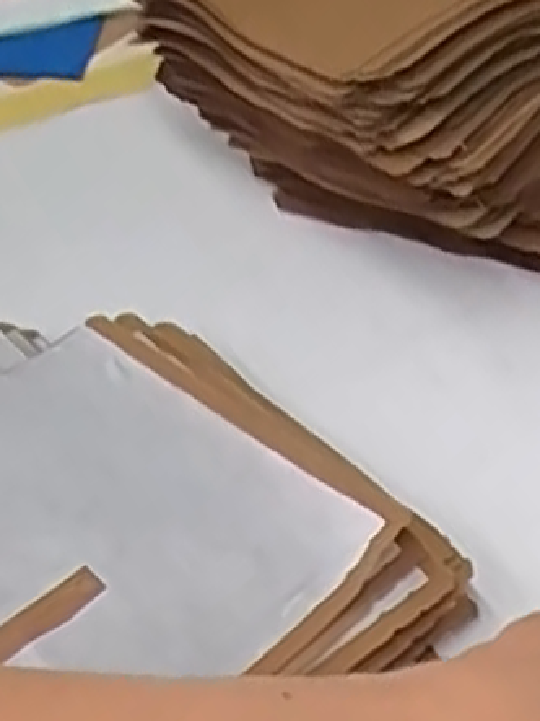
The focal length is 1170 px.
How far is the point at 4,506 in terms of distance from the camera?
0.45m

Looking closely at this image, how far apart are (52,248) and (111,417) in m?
0.34

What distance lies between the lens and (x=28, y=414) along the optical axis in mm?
487

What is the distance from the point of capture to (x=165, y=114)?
75.2 centimetres

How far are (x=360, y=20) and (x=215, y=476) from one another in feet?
0.94

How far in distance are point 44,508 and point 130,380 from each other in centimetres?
8.3

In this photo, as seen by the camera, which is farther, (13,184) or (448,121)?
(13,184)

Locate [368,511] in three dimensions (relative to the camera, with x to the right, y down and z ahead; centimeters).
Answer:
(3.5, 5.4, 41.7)

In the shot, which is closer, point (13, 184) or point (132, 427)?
point (132, 427)

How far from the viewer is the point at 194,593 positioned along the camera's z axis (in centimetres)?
40.9

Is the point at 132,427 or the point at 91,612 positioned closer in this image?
the point at 91,612

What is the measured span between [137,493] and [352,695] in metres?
0.17

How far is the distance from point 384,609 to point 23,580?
130 millimetres

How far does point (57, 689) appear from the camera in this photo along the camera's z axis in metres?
0.29

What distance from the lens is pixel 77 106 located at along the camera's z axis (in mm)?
723

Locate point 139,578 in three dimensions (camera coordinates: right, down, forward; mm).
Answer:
(-47, 77, 415)

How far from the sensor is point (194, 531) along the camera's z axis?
16.87 inches

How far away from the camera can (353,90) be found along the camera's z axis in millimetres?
528

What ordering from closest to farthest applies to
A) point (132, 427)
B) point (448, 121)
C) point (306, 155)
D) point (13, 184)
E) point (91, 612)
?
point (91, 612) < point (132, 427) < point (448, 121) < point (306, 155) < point (13, 184)

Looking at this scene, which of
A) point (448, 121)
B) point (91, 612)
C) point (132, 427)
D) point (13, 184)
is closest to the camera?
point (91, 612)

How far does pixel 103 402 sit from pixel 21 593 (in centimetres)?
9.7

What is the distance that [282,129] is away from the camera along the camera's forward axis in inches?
23.31

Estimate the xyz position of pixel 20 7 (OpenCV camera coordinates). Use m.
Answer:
(-0.165, -0.234, 0.772)
